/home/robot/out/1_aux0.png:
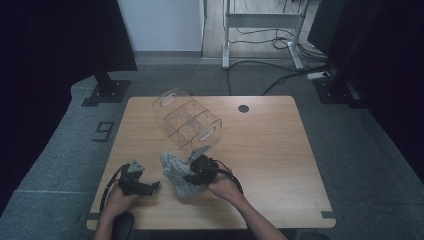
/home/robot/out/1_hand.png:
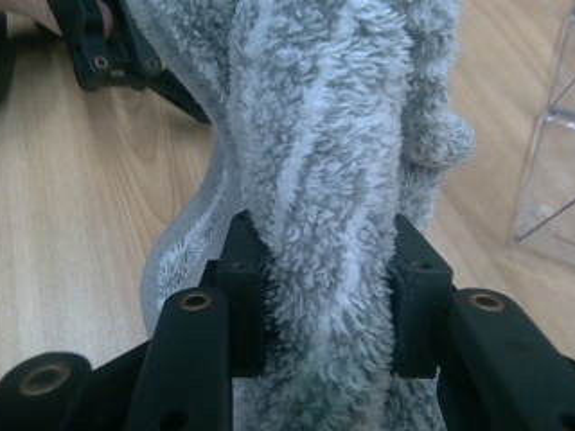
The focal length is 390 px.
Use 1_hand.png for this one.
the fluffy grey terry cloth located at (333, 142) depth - 7.2 cm.
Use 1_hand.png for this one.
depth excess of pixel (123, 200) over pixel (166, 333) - 13.7 cm.
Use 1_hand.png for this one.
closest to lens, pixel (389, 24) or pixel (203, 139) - Pixel (389, 24).
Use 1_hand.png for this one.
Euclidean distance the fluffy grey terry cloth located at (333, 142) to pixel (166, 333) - 4.4 cm.
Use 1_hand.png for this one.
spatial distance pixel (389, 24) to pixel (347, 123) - 2.0 cm.
